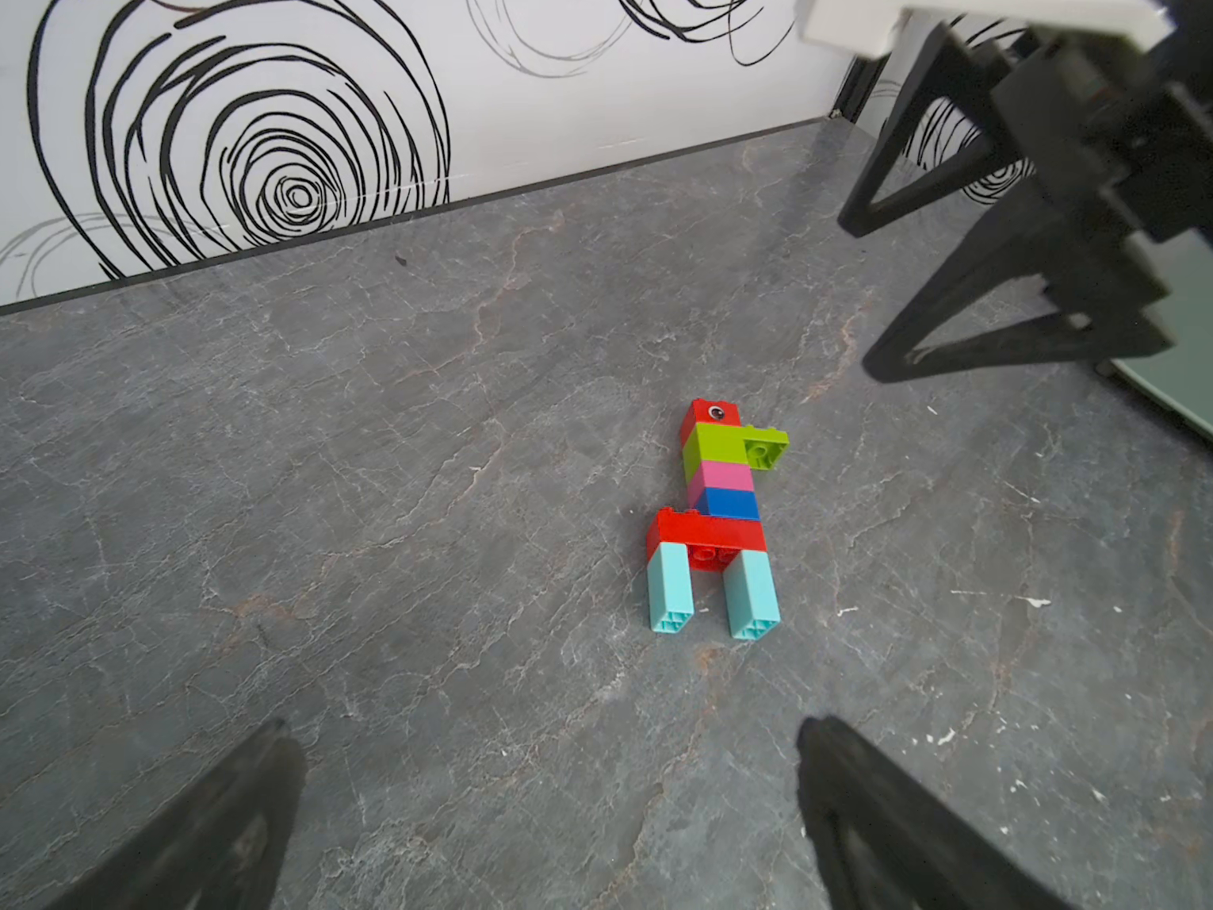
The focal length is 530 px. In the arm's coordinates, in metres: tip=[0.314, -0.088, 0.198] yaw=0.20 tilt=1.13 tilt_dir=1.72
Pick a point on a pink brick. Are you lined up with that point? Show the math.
Pink brick: at (720, 475)
Where the gripper would land, going straight down: (504, 825)
Error right in the picture ~ 0.126 m
Error up in the picture ~ 0.169 m
Picture right, in the arm's axes = (cos(yaw), sin(yaw)) = (cos(0.20), sin(0.20)) = (0.980, 0.199)
Picture up, in the arm's axes = (-sin(yaw), cos(yaw)) = (-0.199, 0.980)
Move = error right * picture right + error up * picture up = 0.126 * (0.980, 0.199) + 0.169 * (-0.199, 0.980) = (0.090, 0.191) m
Goal = tip + move = (0.314, -0.088) + (0.090, 0.191) = (0.404, 0.103) m
Length of the move = sqrt(0.090**2 + 0.191**2) = 0.211 m
Lined up (within 0.02 m)? 0.211 >= 0.02, so no
